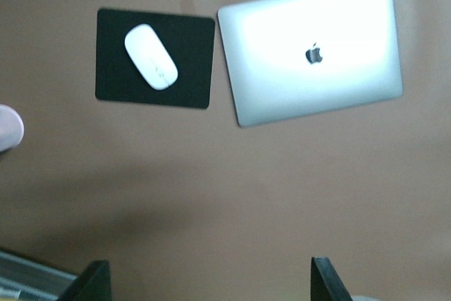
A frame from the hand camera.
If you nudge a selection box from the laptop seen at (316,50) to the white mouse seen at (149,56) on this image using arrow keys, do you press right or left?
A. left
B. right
A
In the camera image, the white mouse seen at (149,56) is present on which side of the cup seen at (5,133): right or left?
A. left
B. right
B
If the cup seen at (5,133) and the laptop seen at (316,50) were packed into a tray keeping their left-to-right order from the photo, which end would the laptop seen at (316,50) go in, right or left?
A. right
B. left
A
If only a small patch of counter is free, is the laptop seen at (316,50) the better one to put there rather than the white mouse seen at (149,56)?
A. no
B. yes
A
